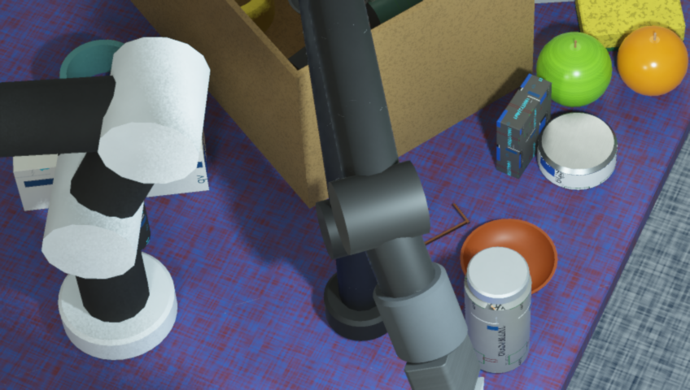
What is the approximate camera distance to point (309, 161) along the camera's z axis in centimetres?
228.1

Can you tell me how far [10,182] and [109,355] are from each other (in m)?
0.266

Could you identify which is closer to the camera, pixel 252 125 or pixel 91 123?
pixel 91 123

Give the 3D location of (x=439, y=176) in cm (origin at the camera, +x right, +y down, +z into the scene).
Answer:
(10.3, -2.0, 236.0)

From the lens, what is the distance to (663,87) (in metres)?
2.373

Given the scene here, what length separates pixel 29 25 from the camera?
251.9 cm

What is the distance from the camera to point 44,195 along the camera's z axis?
2.341 metres

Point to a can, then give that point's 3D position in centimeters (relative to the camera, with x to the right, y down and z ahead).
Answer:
(577, 151), at (24.8, -4.6, 232.7)

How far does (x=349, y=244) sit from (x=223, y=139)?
763 mm

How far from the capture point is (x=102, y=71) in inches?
97.19

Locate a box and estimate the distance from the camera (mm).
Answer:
[522,126], 2286 mm

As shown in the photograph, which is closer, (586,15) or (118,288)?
(118,288)

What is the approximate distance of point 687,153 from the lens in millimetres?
3425

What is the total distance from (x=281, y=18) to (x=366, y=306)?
1.438 feet

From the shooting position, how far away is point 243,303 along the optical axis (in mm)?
2275

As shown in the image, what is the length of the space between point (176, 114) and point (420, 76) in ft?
1.387

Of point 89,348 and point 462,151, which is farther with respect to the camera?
point 462,151

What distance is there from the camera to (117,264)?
83.23 inches

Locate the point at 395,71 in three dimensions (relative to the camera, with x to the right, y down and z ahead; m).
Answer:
(0.053, -0.129, 2.262)
